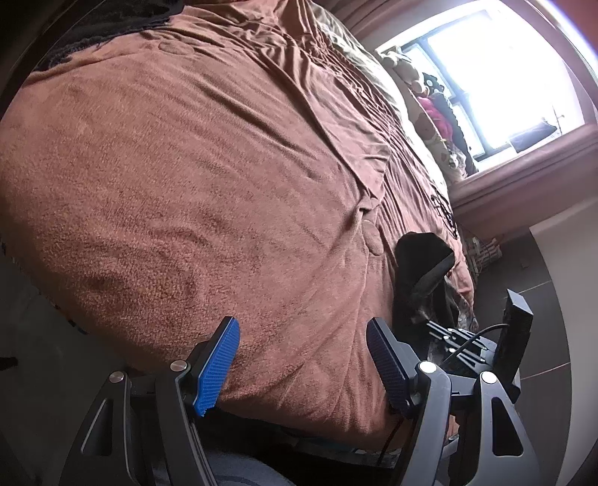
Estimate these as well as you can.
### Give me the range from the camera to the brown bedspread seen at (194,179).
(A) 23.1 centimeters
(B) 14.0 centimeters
(B)

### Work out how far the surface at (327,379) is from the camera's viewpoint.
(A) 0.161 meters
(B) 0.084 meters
(A)

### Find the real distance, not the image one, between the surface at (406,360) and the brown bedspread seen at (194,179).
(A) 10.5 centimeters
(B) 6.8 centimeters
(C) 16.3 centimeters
(C)

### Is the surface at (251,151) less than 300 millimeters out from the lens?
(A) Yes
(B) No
(A)

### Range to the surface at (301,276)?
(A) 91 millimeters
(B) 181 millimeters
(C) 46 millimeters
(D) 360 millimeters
(B)

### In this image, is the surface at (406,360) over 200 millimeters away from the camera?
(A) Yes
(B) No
(B)

